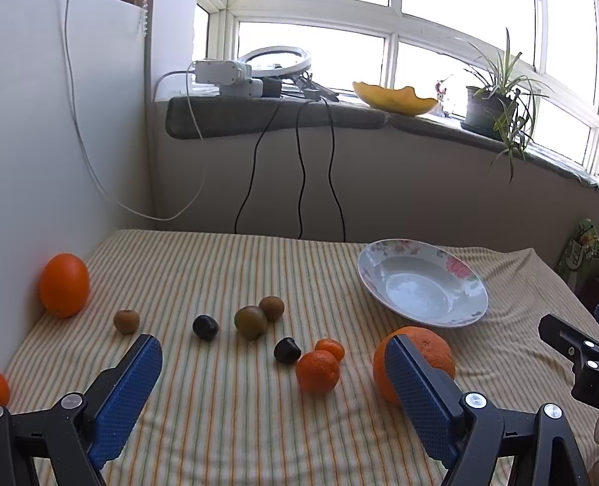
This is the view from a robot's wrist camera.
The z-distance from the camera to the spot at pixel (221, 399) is 0.219m.
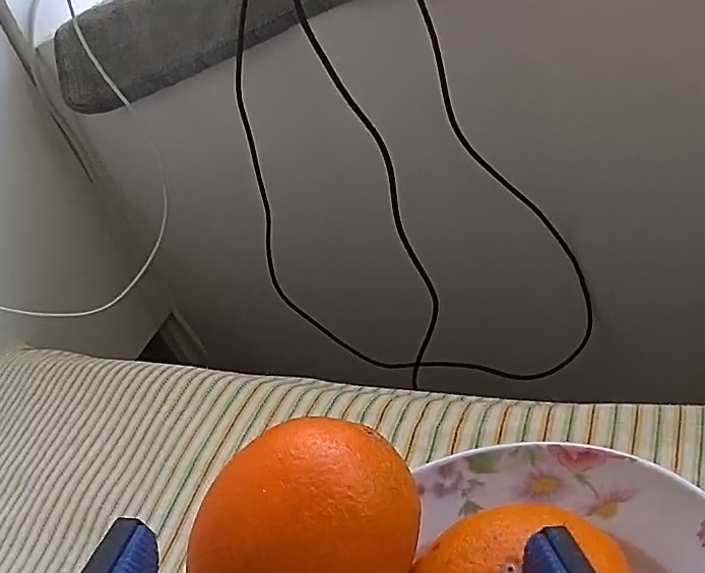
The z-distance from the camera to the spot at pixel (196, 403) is 0.326m.
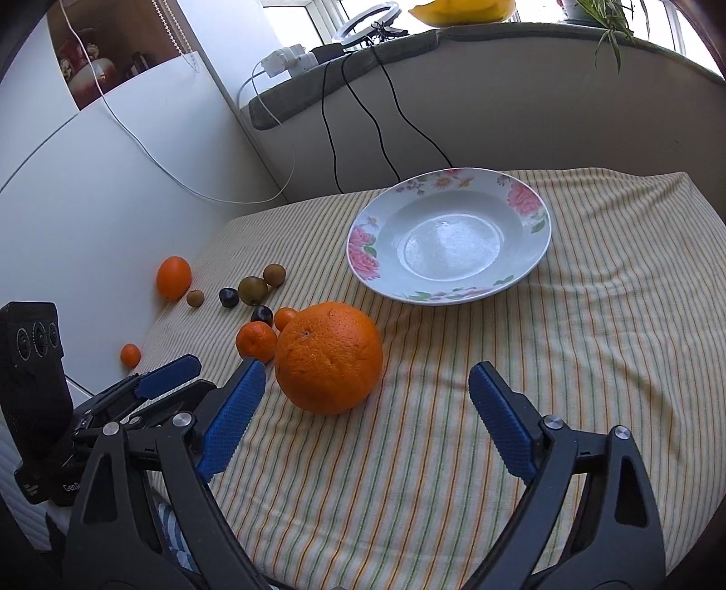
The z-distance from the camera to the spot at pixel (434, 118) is 0.397m.
